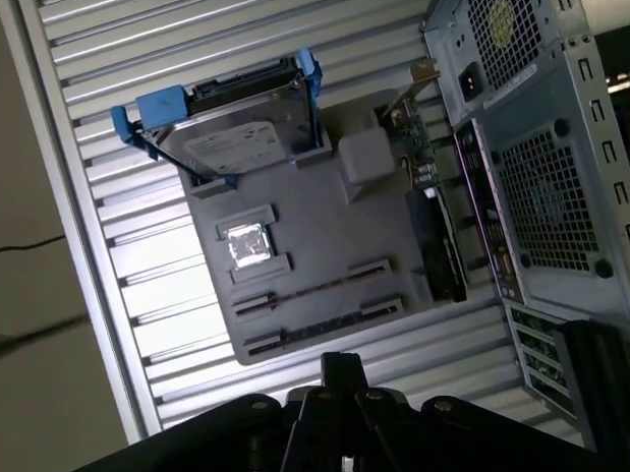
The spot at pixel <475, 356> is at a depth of 375 millimeters.
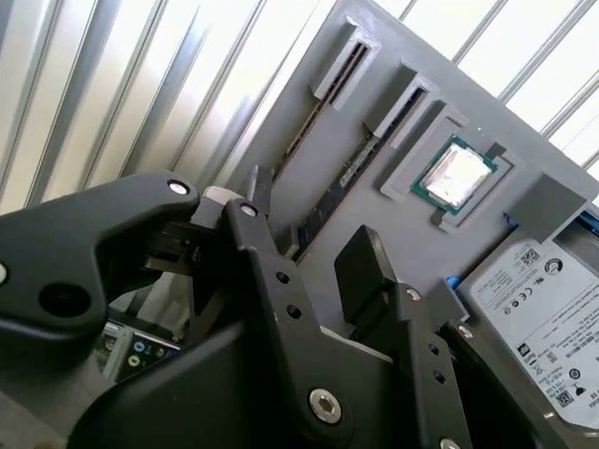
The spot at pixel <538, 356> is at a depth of 207 millimeters.
